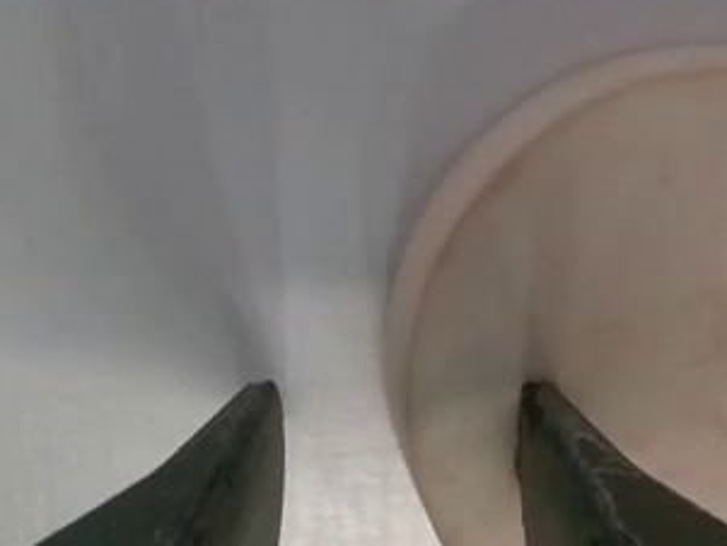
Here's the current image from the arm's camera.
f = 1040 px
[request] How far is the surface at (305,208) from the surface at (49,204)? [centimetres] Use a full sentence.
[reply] In the real scene, the surface at (305,208) and the surface at (49,204) are separated by 3.4 cm, point to point.
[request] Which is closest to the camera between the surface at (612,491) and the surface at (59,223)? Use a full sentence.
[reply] Between the surface at (59,223) and the surface at (612,491), the nearer to the camera turns out to be the surface at (612,491).
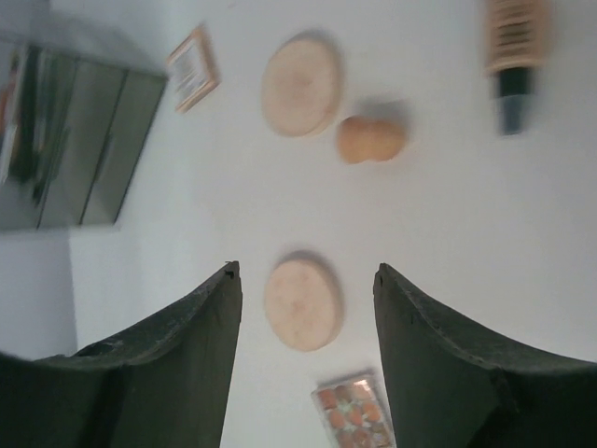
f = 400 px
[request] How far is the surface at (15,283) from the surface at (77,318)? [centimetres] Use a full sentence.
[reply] In the real scene, the surface at (15,283) and the surface at (77,318) are separated by 12.5 cm, point to point.
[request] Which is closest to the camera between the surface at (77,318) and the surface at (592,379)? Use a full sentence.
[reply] Between the surface at (592,379) and the surface at (77,318), the nearer to the camera turns out to be the surface at (592,379).
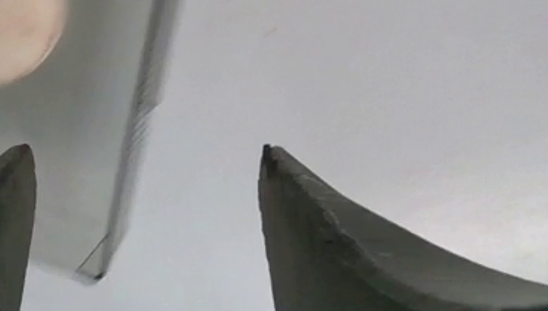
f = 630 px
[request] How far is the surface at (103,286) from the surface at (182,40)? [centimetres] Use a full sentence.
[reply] In the real scene, the surface at (103,286) and the surface at (182,40) are separated by 16.6 cm, point to point.
